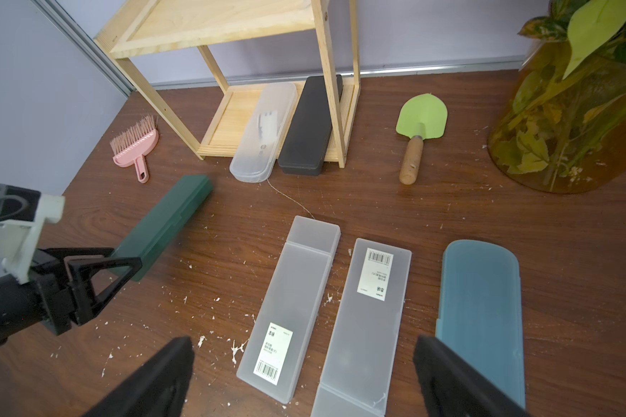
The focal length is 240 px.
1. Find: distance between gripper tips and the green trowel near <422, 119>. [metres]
0.426 m.
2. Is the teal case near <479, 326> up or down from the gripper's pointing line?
Down.
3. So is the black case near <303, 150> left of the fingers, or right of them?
Right.
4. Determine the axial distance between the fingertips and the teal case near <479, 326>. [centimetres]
12.1 cm.
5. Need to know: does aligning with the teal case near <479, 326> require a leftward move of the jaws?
No.
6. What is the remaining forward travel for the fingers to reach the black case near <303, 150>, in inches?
13.2 in.
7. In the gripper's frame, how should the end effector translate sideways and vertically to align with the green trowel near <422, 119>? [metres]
Right 0.212 m / up 0.041 m.
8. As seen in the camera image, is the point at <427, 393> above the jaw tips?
No.
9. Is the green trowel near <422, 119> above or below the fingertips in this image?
Above.
